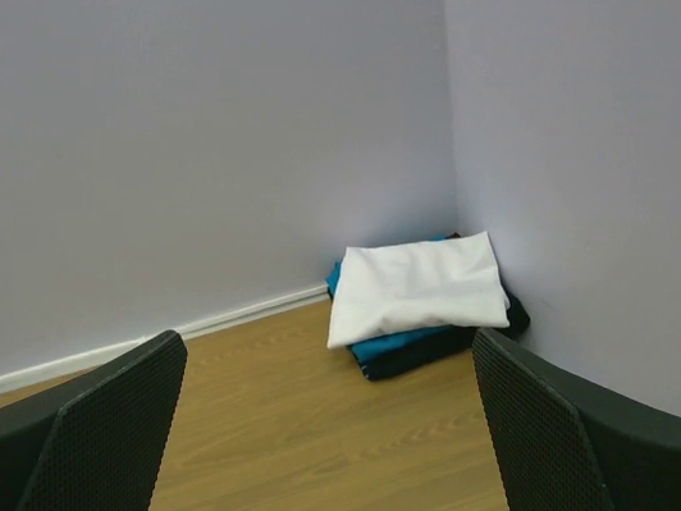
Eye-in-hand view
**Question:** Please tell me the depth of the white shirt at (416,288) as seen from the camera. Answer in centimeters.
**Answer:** ~69.8 centimetres.

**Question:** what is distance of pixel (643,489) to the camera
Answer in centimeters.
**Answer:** ~6.3 centimetres.

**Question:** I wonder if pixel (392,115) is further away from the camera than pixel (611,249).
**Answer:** Yep.

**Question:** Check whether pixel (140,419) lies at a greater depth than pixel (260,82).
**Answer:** Nope.

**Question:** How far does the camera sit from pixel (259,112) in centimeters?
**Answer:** ~68.9 centimetres.

